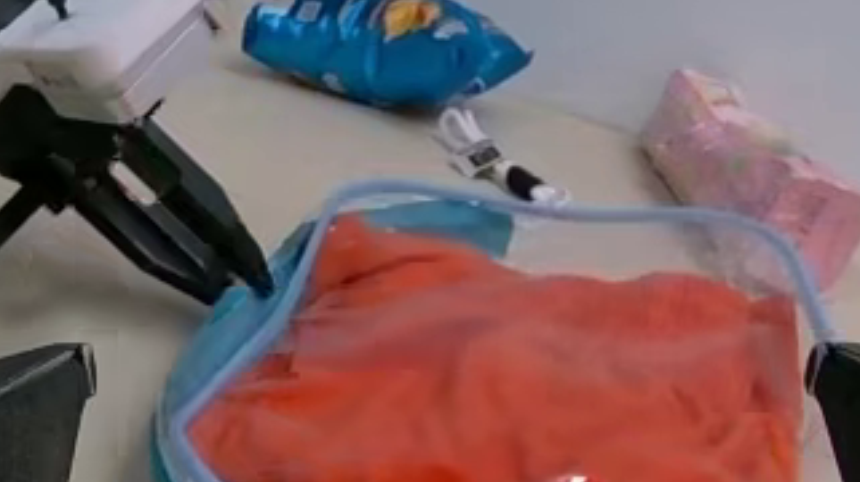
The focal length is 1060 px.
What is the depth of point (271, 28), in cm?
76.1
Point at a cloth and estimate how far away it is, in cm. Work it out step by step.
Pixel: (496, 437)
Edges: (237, 383), (797, 477)
Size in pixels = sqrt((797 - 237)^2 + (477 - 383)^2) = 568 px
Physical size ≈ 17.1 cm
Distance from the camera = focal length * physical size / size in pixels = 1060 * 17.1 / 568 = 31.9 cm
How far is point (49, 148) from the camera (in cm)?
34.3
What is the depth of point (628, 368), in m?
0.343
